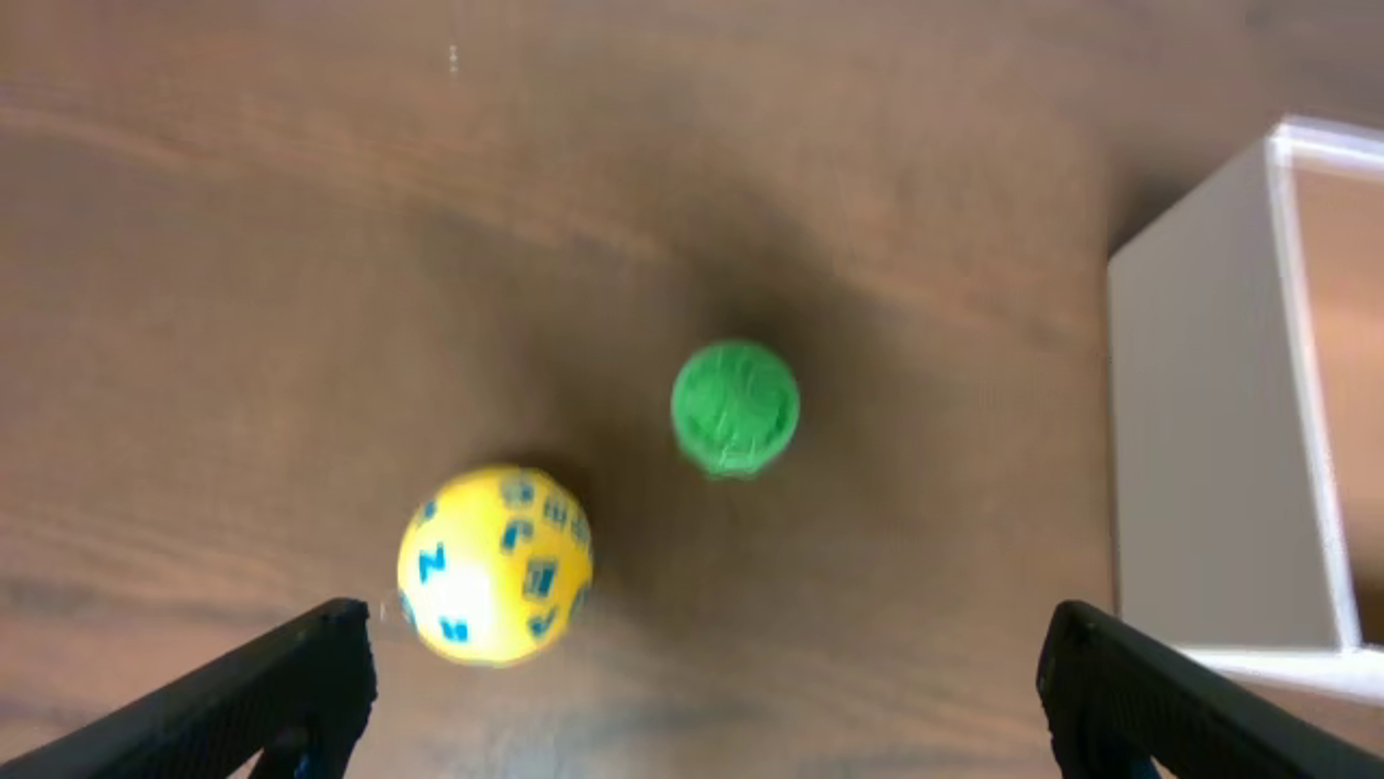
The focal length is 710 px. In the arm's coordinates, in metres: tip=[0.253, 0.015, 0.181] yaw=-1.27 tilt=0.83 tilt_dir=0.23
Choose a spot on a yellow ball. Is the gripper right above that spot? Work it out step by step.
Yellow ball: pixel (498, 537)
Where the gripper would land: (652, 657)
Gap right in the picture ≈ -0.051 m
Gap up in the picture ≈ 0.035 m
Picture right, in the arm's axes = (cos(yaw), sin(yaw)) = (cos(-1.27), sin(-1.27)) = (0.296, -0.955)
Picture up, in the arm's axes = (-sin(yaw), cos(yaw)) = (0.955, 0.296)
Move = gap right × picture right + gap up × picture up = -0.051 × (0.296, -0.955) + 0.035 × (0.955, 0.296) = (0.018, 0.059) m
Target = tip + move = (0.253, 0.015) + (0.018, 0.059) = (0.271, 0.074) m
Length of the move = √(0.018² + 0.059²) = 0.062 m
Lined up (within 0.02 m)? 0.062 ≥ 0.02, so no
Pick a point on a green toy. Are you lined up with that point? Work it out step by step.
Green toy: pixel (738, 388)
Where the gripper would land: (652, 657)
Gap right in the picture ≈ 0.030 m
Gap up in the picture ≈ 0.102 m
Picture right, in the arm's axes = (cos(yaw), sin(yaw)) = (cos(-1.27), sin(-1.27)) = (0.296, -0.955)
Picture up, in the arm's axes = (-sin(yaw), cos(yaw)) = (0.955, 0.296)
Move = gap right × picture right + gap up × picture up = 0.030 × (0.296, -0.955) + 0.102 × (0.955, 0.296) = (0.106, 0.002) m
Target = tip + move = (0.253, 0.015) + (0.106, 0.002) = (0.359, 0.017) m
Length of the move = √(0.106² + 0.002²) = 0.106 m
Lined up (within 0.02 m)? 0.106 ≥ 0.02, so no
